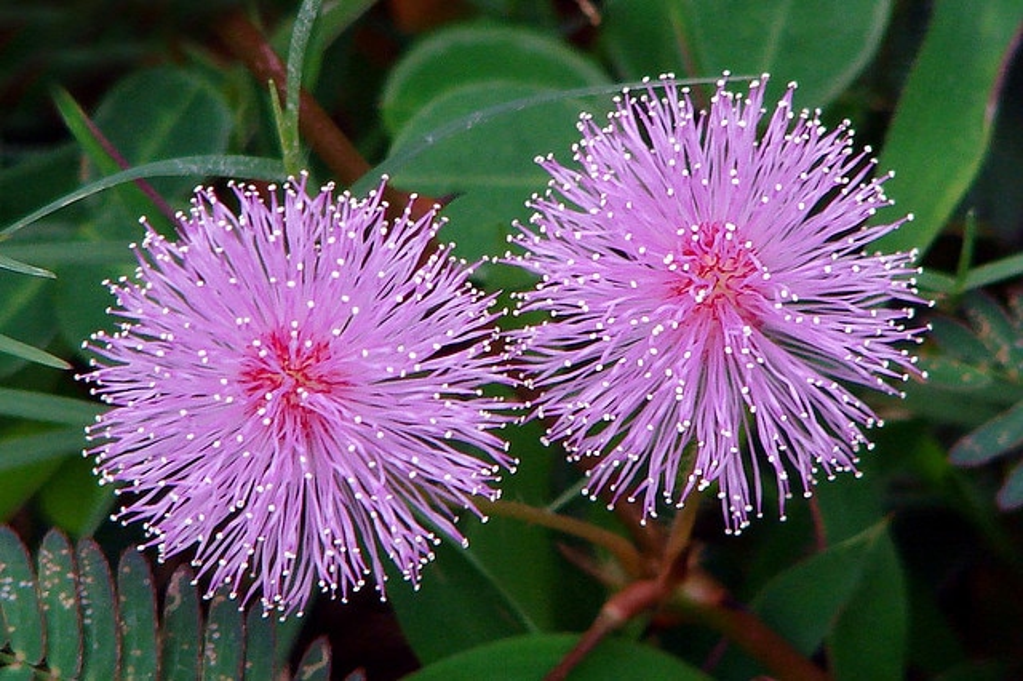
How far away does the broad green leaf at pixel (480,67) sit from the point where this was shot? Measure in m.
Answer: The camera sees the broad green leaf at pixel (480,67) at a depth of 0.096 metres.
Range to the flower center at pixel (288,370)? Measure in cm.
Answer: The z-distance from the camera to the flower center at pixel (288,370) is 7.7 centimetres.
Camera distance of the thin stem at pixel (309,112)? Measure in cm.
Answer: In camera coordinates, the thin stem at pixel (309,112) has a depth of 8.8 centimetres.
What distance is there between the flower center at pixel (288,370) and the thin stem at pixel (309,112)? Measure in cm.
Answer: The Euclidean distance from the flower center at pixel (288,370) to the thin stem at pixel (309,112) measures 1.6 centimetres.
